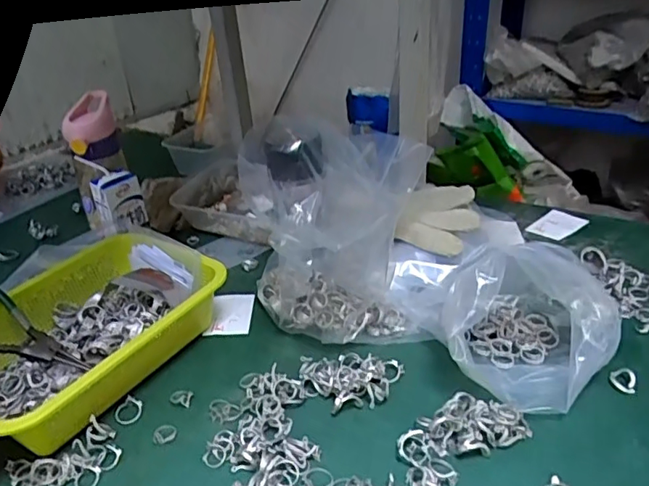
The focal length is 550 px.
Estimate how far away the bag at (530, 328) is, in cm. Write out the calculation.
Edge pixels: (438, 324), (621, 324)
Real size ~ 17.1 cm
Size in the image = 621 - 438 = 183 px
Distance from the camera = focal length * real size / size in the image = 550 * 17.1 / 183 = 51.4 cm
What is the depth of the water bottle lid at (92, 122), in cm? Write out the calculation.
Edge pixels: (64, 139), (110, 105)
Real size ~ 8.3 cm
Size in the image = sqrt((110 - 64)**2 + (139 - 105)**2) = 57 px
Distance from the camera = focal length * real size / size in the image = 550 * 8.3 / 57 = 80.1 cm
